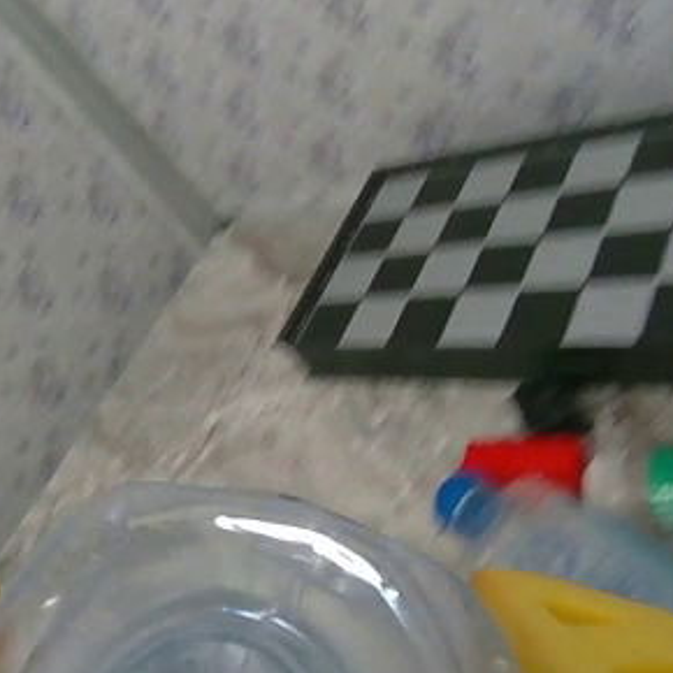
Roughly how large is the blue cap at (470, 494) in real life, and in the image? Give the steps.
True size ≈ 2.8 cm
Opposite edges: (456, 529), (478, 476)
Apparent size = √((478 − 456)² + (529 − 476)²) = 57 px
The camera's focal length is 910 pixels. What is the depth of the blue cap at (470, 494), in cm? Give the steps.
Distance from the camera = focal length × true size / apparent size = 910 × 2.8 / 57 = 44.7 cm
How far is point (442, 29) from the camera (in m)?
0.627
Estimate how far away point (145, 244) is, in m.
0.933
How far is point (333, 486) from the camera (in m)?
0.566
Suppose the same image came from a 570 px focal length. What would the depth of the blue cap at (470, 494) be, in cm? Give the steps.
Distance from the camera = focal length × true size / apparent size = 570 × 2.8 / 57 = 28.0 cm
